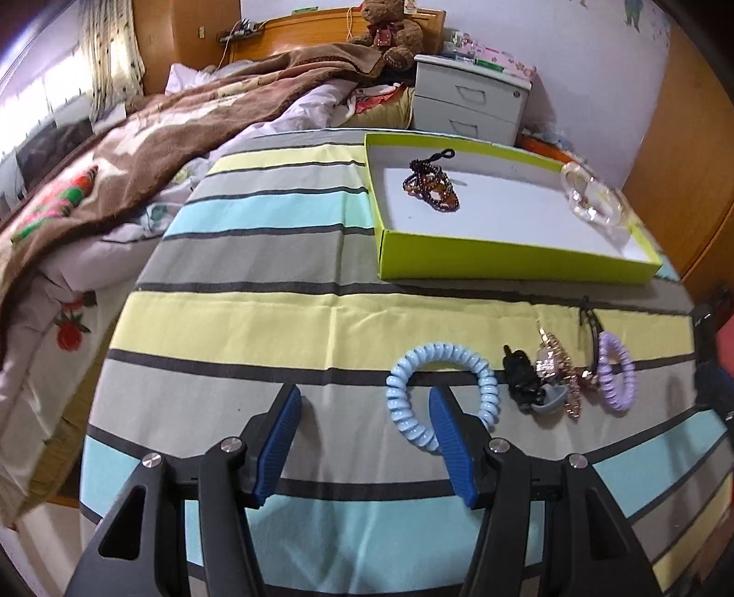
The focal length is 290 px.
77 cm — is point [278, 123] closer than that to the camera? yes
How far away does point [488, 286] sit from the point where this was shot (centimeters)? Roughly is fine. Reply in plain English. Seen from the camera, point [488, 286] lies at a depth of 16 cm.
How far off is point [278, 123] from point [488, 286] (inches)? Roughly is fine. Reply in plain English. The real-world distance between point [488, 286] and point [278, 123] is approximately 21 in.
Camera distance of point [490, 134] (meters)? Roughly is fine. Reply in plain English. The range from the camera to point [490, 134] is 0.81 m.
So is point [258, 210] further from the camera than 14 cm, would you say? yes
